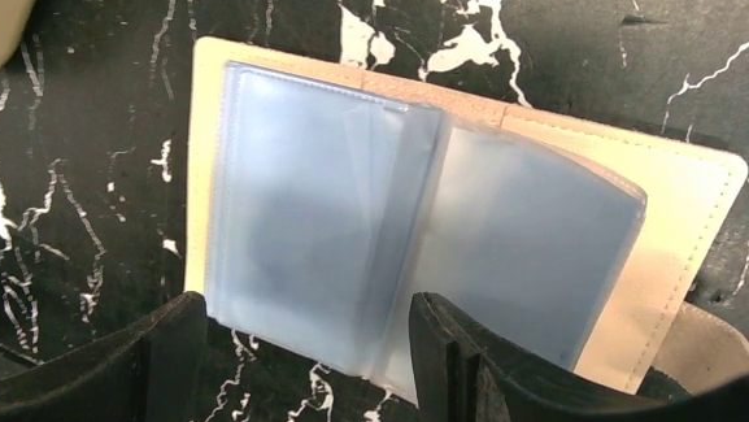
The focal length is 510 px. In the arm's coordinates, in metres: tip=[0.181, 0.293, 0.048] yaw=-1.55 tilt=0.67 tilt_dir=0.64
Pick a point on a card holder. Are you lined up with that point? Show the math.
Card holder: pixel (323, 166)
Going straight down, the gripper lands at: (335, 275)
Gap right in the picture ~ -0.004 m
Gap up in the picture ~ 0.035 m
Picture right, in the arm's axes = (cos(yaw), sin(yaw)) = (cos(-1.55), sin(-1.55)) = (0.021, -1.000)
Picture up, in the arm's axes = (-sin(yaw), cos(yaw)) = (1.000, 0.021)
Move = gap right * picture right + gap up * picture up = -0.004 * (0.021, -1.000) + 0.035 * (1.000, 0.021) = (0.035, 0.005) m
New position = tip + move = (0.181, 0.293) + (0.035, 0.005) = (0.216, 0.298) m
Distance to move = sqrt(0.035**2 + 0.005**2) = 0.035 m
Lined up (within 0.02 m)? 0.035 >= 0.02, so no
